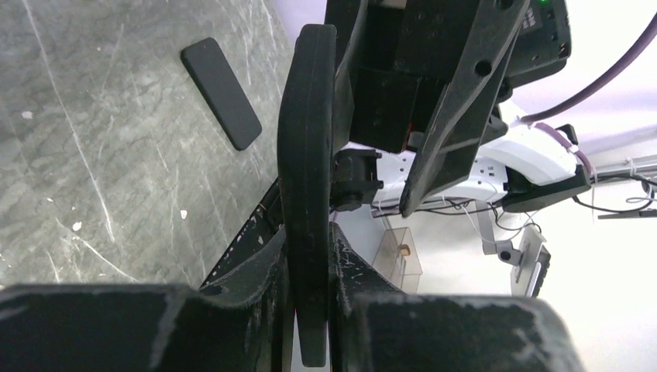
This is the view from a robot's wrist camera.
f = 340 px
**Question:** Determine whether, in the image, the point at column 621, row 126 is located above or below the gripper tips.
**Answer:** Above.

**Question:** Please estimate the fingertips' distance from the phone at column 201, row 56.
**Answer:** 371 millimetres.

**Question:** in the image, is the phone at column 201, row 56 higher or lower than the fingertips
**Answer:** Higher.

